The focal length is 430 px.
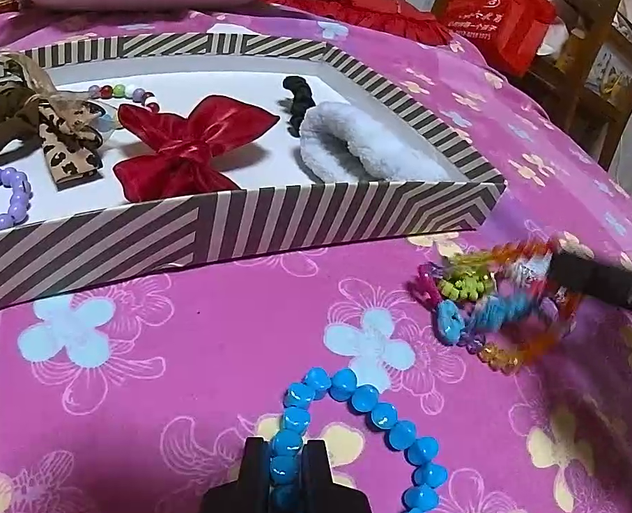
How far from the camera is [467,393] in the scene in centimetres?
16.1

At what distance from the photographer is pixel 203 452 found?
115mm

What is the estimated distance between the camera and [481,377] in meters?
0.17

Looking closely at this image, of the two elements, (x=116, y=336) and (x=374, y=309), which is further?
(x=374, y=309)

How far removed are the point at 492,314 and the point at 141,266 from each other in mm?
145

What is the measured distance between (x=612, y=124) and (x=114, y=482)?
61.80 inches

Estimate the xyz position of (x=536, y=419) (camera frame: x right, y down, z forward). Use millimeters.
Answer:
(99, 66, 161)

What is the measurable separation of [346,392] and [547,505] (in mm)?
97

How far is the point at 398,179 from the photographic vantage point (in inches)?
7.83

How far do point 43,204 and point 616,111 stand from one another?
1525mm

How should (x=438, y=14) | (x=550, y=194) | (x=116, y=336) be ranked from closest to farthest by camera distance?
1. (x=116, y=336)
2. (x=550, y=194)
3. (x=438, y=14)

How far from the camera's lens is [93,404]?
4.55 inches

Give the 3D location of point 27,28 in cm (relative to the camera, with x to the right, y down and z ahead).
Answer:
(-33.9, -30.8, 38.8)

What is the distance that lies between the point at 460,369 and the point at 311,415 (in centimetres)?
7.1

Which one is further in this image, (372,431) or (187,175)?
(187,175)

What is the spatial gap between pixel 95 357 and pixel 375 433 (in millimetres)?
100

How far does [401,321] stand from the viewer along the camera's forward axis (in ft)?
0.59

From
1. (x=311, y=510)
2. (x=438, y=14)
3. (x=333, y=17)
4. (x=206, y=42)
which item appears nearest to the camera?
(x=311, y=510)

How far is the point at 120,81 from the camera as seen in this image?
0.940ft

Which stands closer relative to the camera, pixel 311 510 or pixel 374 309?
pixel 311 510

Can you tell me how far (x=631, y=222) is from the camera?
1.421 feet

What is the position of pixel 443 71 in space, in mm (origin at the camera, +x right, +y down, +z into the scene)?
(180, -270, 555)

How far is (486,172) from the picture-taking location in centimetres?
24.8
